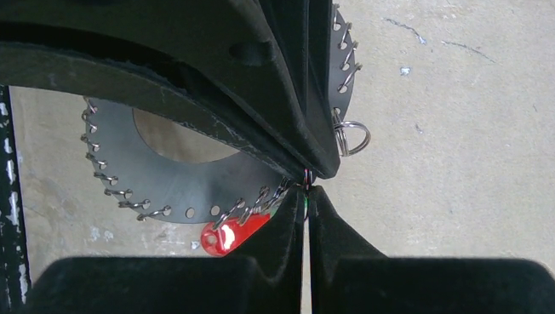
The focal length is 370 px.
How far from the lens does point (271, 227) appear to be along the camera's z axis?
0.325 feet

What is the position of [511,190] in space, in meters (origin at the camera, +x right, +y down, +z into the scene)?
(0.149, 0.021, 0.222)

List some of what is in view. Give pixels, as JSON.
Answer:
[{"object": "red key", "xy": [237, 234]}, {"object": "keyring", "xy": [198, 187]}]

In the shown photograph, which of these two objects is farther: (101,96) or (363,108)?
(363,108)

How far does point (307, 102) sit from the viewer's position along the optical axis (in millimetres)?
110

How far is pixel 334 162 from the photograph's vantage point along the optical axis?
0.440ft

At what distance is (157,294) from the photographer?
0.108ft

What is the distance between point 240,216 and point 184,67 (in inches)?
3.48

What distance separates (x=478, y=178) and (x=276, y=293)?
21.7 cm

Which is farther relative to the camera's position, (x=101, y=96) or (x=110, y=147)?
(x=110, y=147)

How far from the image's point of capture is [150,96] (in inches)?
3.26

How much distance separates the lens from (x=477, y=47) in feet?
0.709

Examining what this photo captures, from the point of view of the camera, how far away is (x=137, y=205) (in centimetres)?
16.4

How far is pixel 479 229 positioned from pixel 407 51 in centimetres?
12.1

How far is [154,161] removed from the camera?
16.5 centimetres

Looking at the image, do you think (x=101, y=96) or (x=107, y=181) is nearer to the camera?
(x=101, y=96)

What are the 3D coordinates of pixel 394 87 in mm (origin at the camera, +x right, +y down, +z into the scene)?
(71, -42, 219)

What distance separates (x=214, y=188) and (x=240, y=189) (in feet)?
0.037
